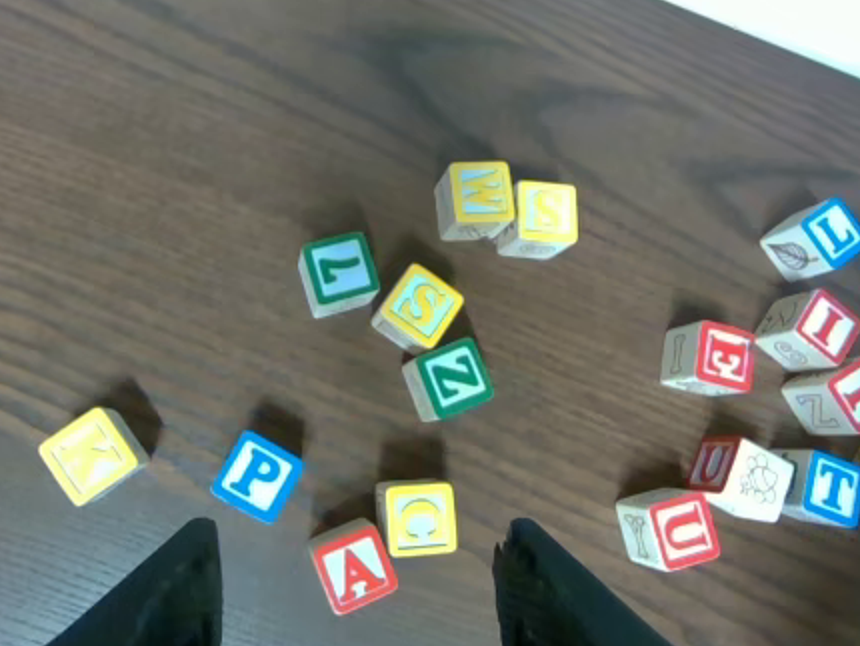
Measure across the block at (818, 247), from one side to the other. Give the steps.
Real size ≈ 3.3 cm
Opposite edges: (795, 215), (834, 268)
Size in the image = √((834 - 795)² + (268 - 215)²) = 66 px
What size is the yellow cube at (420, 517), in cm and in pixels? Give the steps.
Real size ≈ 3.3 cm
Opposite edges: (378, 521), (454, 515)
Size in the image = √((454 - 378)² + (521 - 515)²) = 76 px
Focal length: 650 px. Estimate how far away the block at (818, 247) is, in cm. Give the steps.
Depth = focal length × real size / size in the image = 650 × 3.3 / 66 = 32.5 cm
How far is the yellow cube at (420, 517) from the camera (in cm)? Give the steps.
Depth = focal length × real size / size in the image = 650 × 3.3 / 76 = 28.2 cm
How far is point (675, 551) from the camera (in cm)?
29.5
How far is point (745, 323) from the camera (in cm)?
35.4
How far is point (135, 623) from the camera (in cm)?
6.6
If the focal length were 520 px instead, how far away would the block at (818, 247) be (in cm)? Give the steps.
Depth = focal length × real size / size in the image = 520 × 3.3 / 66 = 26.0 cm
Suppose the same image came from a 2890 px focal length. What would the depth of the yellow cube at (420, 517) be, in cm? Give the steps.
Depth = focal length × real size / size in the image = 2890 × 3.3 / 76 = 125.5 cm
